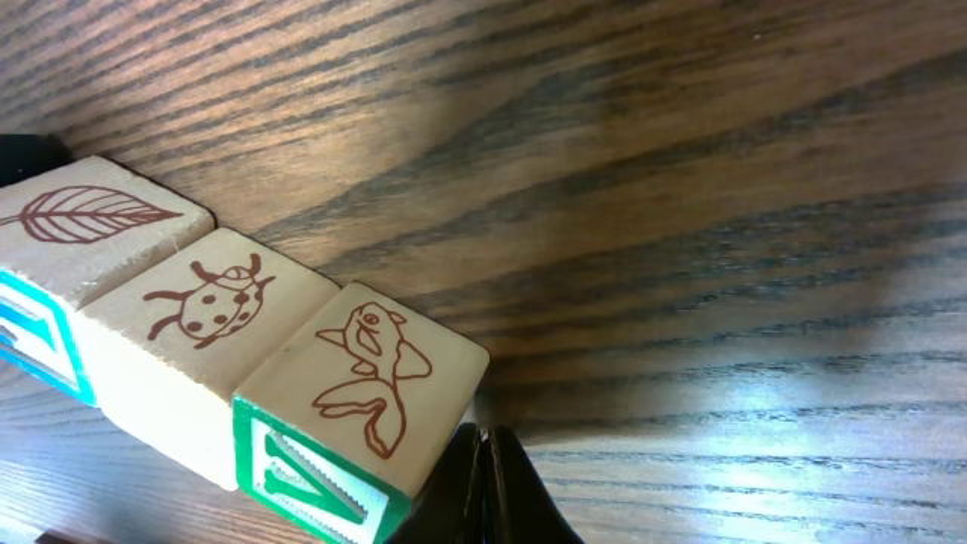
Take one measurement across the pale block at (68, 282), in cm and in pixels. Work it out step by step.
Actual span ≈ 4.5 cm
Edge pixels: (25, 368), (126, 170)
Span in the image = sqrt((126 - 25)^2 + (368 - 170)^2) = 222 px
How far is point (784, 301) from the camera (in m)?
0.06
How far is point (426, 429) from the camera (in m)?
0.07
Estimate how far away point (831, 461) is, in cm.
7.4
